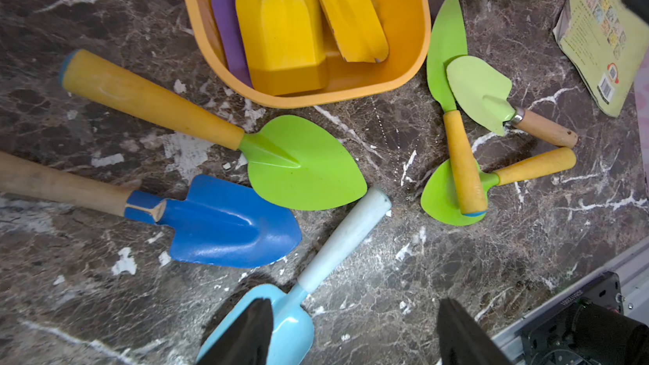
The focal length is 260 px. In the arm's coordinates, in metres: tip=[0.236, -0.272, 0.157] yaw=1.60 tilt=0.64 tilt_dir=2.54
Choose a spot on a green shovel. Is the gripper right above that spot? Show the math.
Green shovel: at (309, 162)
Where the gripper would land: (288, 232)
Gap right in the image ≈ 0.017 m
Gap up in the image ≈ 0.056 m
Image right, in the arm's axes = (cos(yaw), sin(yaw)) = (cos(1.60), sin(1.60)) = (-0.029, 1.000)
Image up, in the arm's axes = (-sin(yaw), cos(yaw)) = (-1.000, -0.029)
Move = gap right × image right + gap up × image up = 0.017 × (-0.029, 1.000) + 0.056 × (-1.000, -0.029) = (-0.056, 0.015) m
Goal = tip + move = (0.236, -0.272) + (-0.056, 0.015) = (0.180, -0.257) m
Distance to move = √((-0.056)² + 0.015²) = 0.058 m
Lined up (within 0.02 m)? 0.058 ≥ 0.02, so no
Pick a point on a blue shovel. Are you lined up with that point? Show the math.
Blue shovel: at (231, 222)
Where the gripper would land: (288, 232)
Gap right in the image ≈ -0.045 m
Gap up in the image ≈ 0.011 m
Image right, in the arm's axes = (cos(yaw), sin(yaw)) = (cos(1.60), sin(1.60)) = (-0.029, 1.000)
Image up, in the arm's axes = (-sin(yaw), cos(yaw)) = (-1.000, -0.029)
Move = gap right × image right + gap up × image up = -0.045 × (-0.029, 1.000) + 0.011 × (-1.000, -0.029) = (-0.010, -0.045) m
Goal = tip + move = (0.236, -0.272) + (-0.010, -0.045) = (0.226, -0.317) m
Distance to move = √((-0.010)² + (-0.045)²) = 0.046 m
Lined up (within 0.02 m)? 0.046 ≥ 0.02, so no
